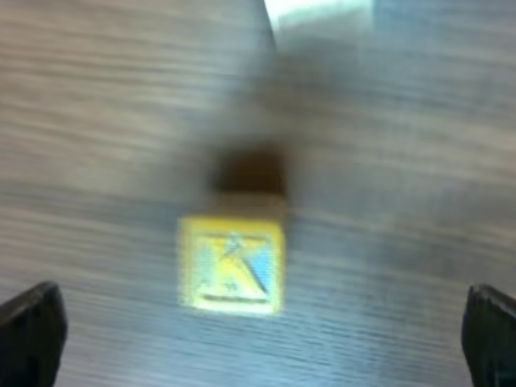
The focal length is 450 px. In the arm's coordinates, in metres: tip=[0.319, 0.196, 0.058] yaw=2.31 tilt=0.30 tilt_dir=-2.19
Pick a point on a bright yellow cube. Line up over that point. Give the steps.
Bright yellow cube: at (230, 247)
Going straight down, the gripper lands at: (269, 245)
Gap right in the image ≈ -0.011 m
Gap up in the image ≈ -0.002 m
Image right, in the arm's axes = (cos(yaw), sin(yaw)) = (cos(2.31), sin(2.31)) = (-0.674, 0.739)
Image up, in the arm's axes = (-sin(yaw), cos(yaw)) = (-0.739, -0.674)
Move = gap right × image right + gap up × image up = -0.011 × (-0.674, 0.739) + (-0.002) × (-0.739, -0.674) = (0.009, -0.007) m
Goal = tip + move = (0.319, 0.196) + (0.009, -0.007) = (0.328, 0.189) m
Length of the move = √(0.009² + (-0.007)²) = 0.011 m
Already lined up (within 0.02 m)? 0.011 < 0.02, so yes
